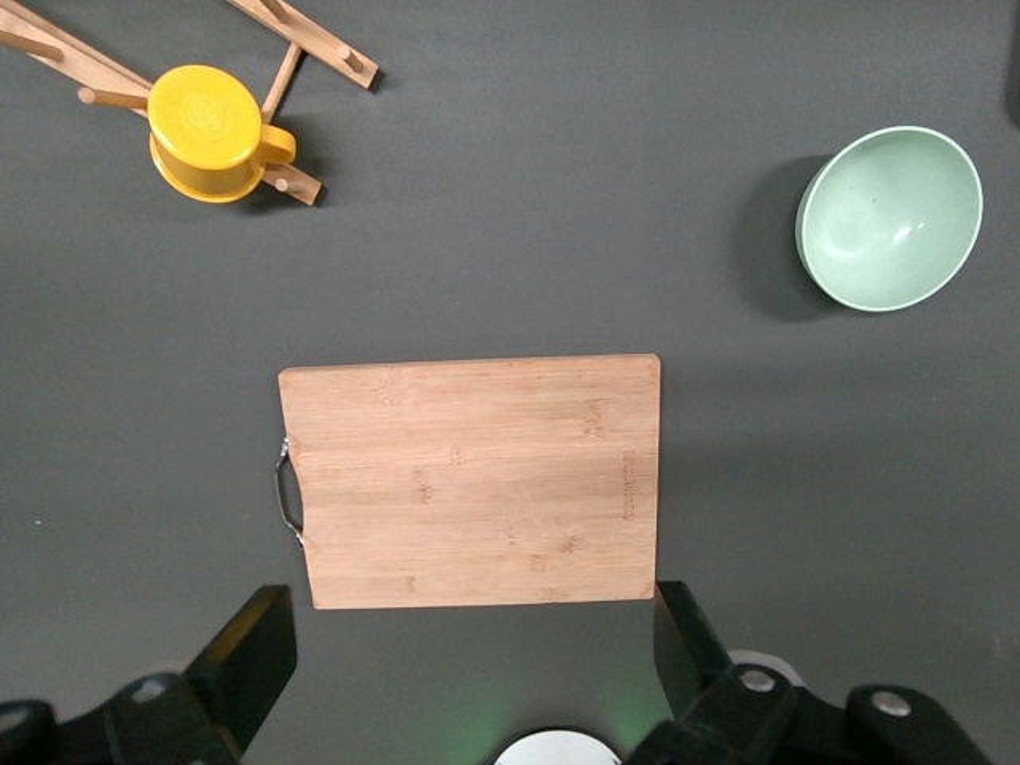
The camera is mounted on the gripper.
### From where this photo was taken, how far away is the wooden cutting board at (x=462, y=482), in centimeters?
About 56.2 cm.

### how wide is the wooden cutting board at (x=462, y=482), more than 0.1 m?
Yep.

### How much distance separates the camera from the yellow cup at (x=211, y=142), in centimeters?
About 39.6 cm.

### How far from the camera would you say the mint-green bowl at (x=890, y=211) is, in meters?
About 0.499 m.

